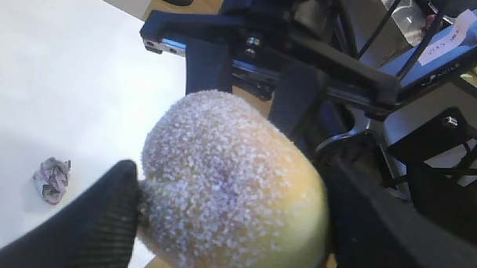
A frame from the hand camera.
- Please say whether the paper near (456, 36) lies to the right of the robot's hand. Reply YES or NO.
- YES
